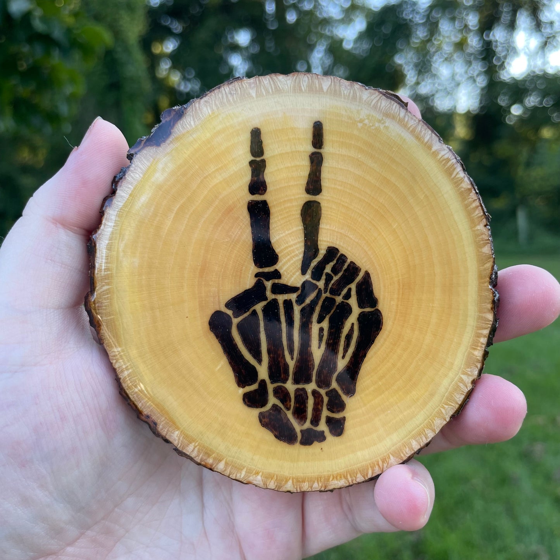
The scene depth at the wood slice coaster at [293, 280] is 0.162 meters.
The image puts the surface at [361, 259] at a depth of 0.161 meters.
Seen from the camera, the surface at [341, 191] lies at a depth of 0.159 meters.
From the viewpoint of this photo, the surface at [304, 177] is 0.159 meters away.
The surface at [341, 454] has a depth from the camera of 0.163 meters.
